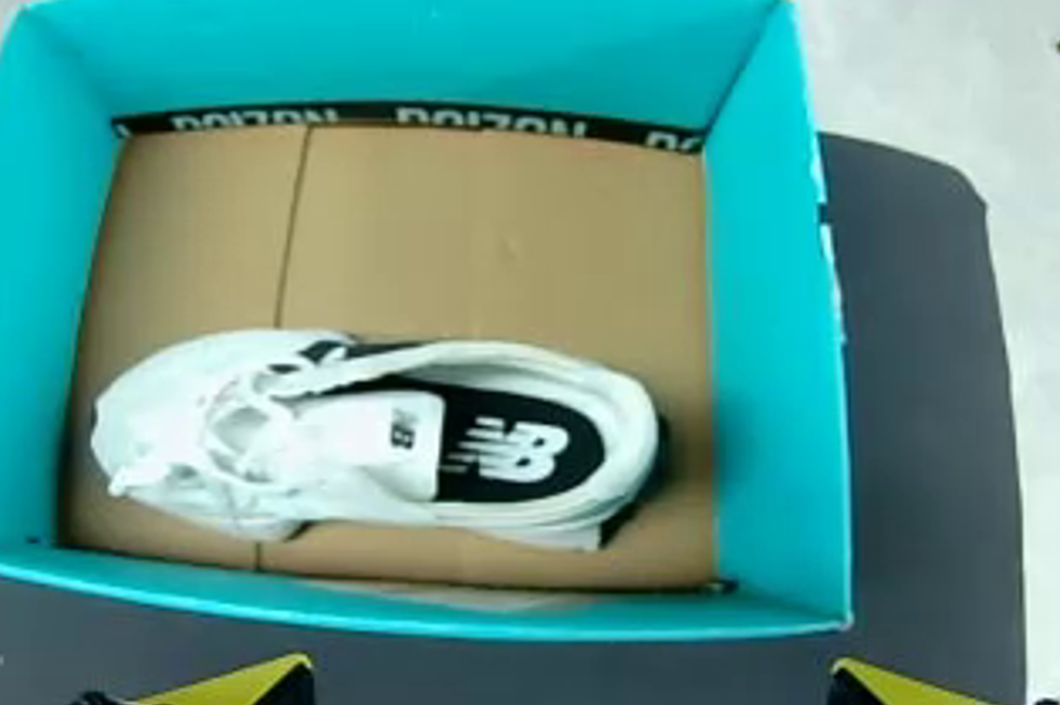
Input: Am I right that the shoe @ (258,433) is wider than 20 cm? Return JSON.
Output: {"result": false}
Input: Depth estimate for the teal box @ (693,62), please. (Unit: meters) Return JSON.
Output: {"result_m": 0.344}
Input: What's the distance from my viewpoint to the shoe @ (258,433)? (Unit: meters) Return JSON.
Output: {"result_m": 0.297}
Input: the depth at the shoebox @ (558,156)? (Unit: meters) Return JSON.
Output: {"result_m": 0.417}
